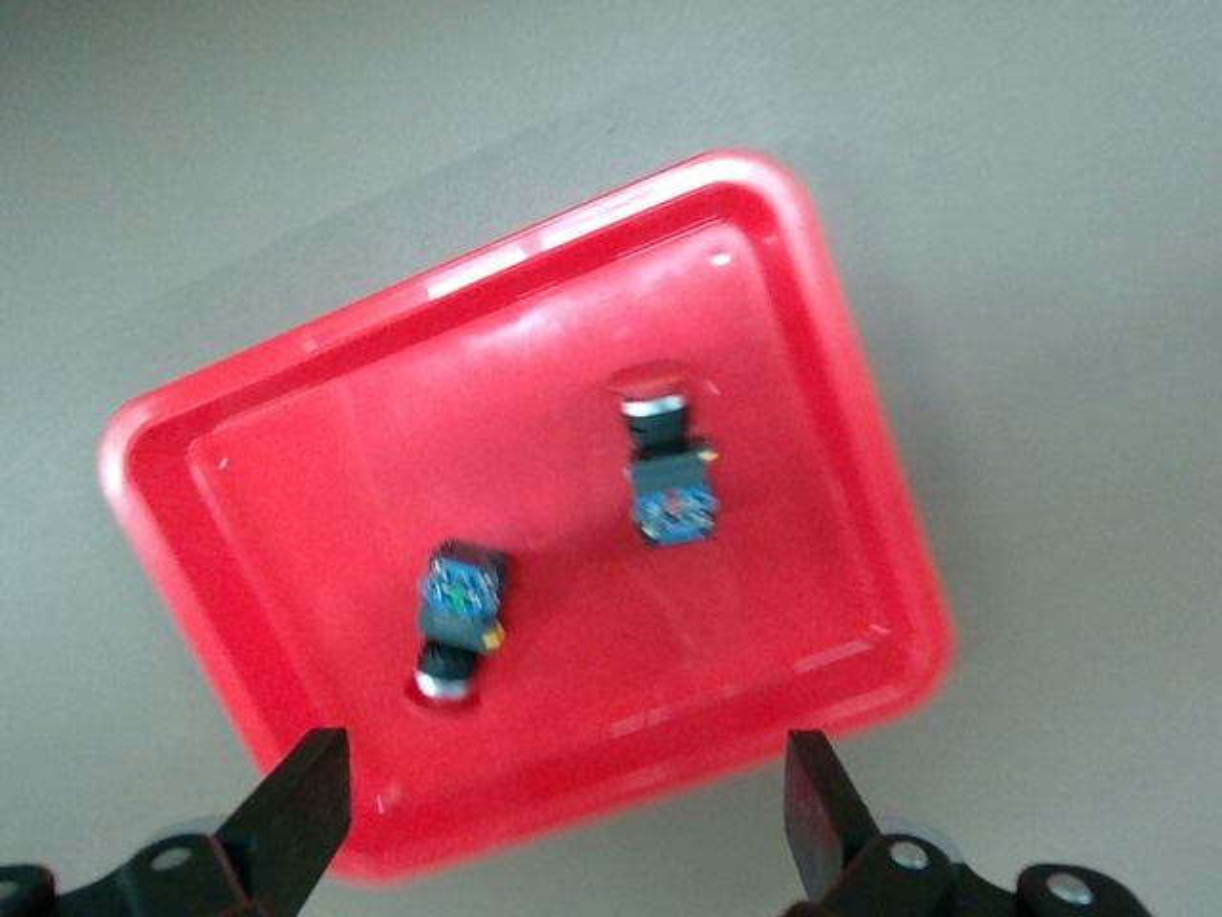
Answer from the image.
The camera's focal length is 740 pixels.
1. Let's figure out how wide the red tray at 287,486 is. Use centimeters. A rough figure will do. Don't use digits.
Thirty-three centimetres
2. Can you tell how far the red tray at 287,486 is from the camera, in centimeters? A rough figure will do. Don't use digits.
Thirty-six centimetres
